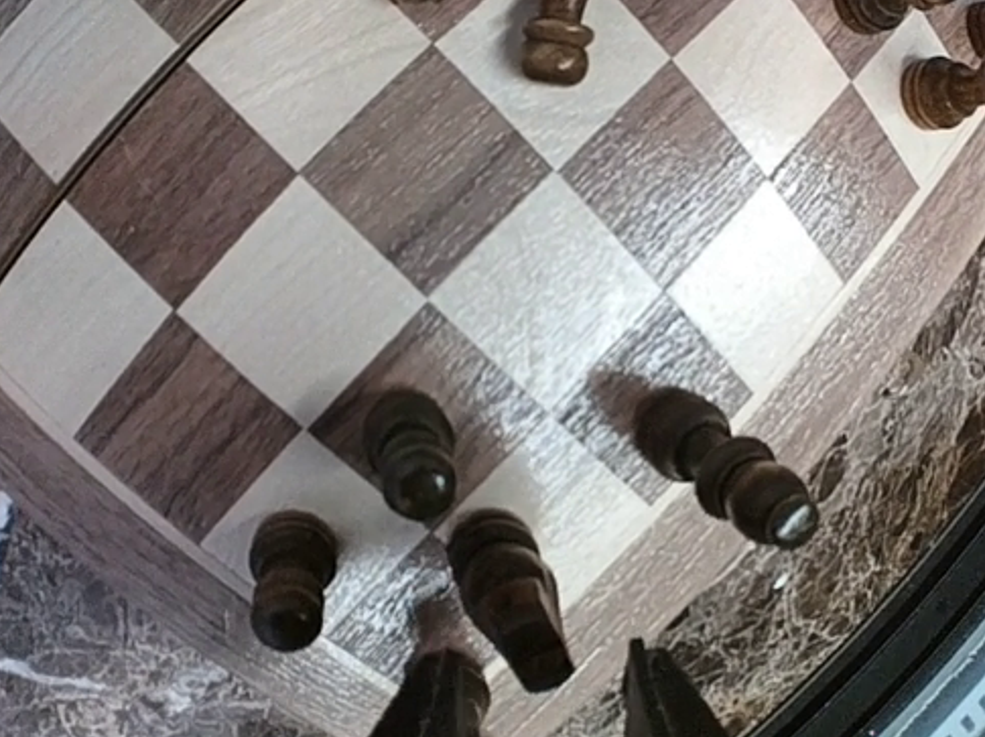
For this frame, decide whether the end effector is aligned with the dark pawn seen at (746, 490) to within 2 cm.
(A) No (B) Yes
(A)
